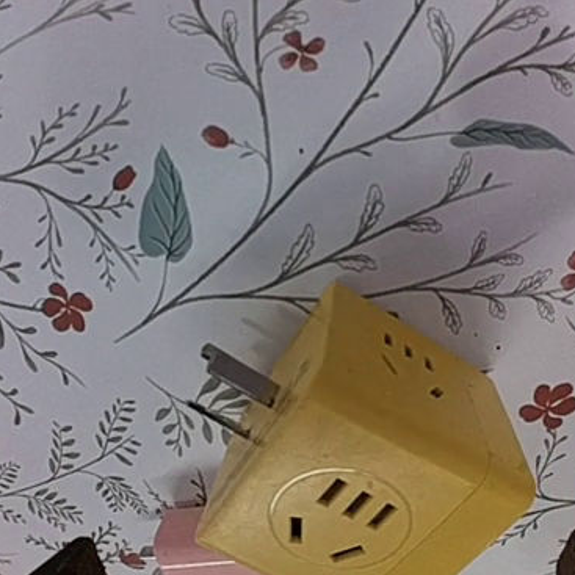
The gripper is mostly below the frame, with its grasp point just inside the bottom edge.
- In the approach direction, what's the distance between the fingertips and the plug at [373, 472] (millimetres)?
- 17 mm
- The plug at [373, 472] relative to the end effector axis, up/down, as seen from the wrist camera (millimetres)?
- up 11 mm
- teleop check: sideways distance from claw to the plug at [373, 472] (millimetres)?
- right 9 mm
